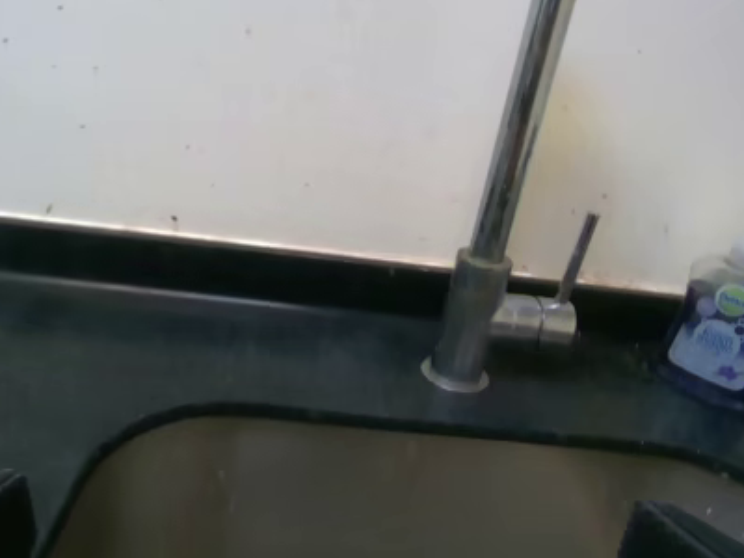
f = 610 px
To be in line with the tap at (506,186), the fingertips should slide 8.3 cm to the right.
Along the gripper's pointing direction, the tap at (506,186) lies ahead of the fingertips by 26.1 cm.
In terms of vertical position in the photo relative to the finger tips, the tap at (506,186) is further up.
